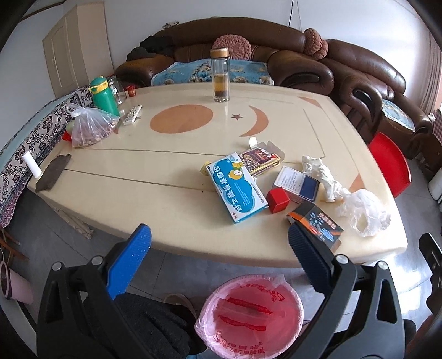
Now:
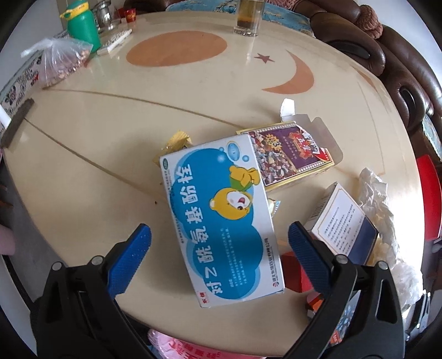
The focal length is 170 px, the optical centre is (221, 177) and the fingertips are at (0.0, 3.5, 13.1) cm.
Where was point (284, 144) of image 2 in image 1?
[253, 156]
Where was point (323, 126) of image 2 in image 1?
[272, 144]
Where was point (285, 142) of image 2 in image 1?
[253, 156]
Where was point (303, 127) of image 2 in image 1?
[261, 148]
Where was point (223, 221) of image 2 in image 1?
[234, 180]
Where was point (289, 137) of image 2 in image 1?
[254, 153]
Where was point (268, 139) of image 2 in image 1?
[245, 156]
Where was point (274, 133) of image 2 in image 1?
[247, 153]
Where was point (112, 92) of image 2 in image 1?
[153, 149]
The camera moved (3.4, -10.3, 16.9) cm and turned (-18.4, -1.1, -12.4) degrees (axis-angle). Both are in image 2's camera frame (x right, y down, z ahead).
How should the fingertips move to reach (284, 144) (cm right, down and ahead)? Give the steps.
Same point in image 1: (253, 156)
Lens distortion: small
With the camera's turn undone = (253, 156) rotated by (18.4, 1.1, 12.4) degrees = (270, 105)
Parallax in y = 105 - 144 = -39 px
Pixels from centre = 105 - 177 = -72 px
Depth = (focal length * move down - pixels from centre * move ahead) / parallax = (170 * (-10.3) - (-72) * 16.9) / (-39) = (-1751 - (-1216.8)) / (-39) = -534.2 / (-39) = 13.7 cm
Right of the camera: about 5.4 cm
Down from the camera: about -2.8 cm
Offset = (right, down, depth) - fingertips = (5.4, -2.8, 13.7) - (0.0, 3.5, 13.1) = (5.4, -6.3, 0.6) cm
Is that point where the fingertips would close? no
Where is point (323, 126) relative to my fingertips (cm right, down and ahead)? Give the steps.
Same point in image 1: (272, 144)
Lens distortion: too large to triangulate
Estimated depth: about 16.0 cm
Right of the camera: about 11.4 cm
Down from the camera: about -5.8 cm
Offset = (right, down, depth) - fingertips = (11.4, -5.8, 16.0) - (0.0, 3.5, 13.1) = (11.4, -9.3, 2.9) cm
Is that point where the fingertips would close? no
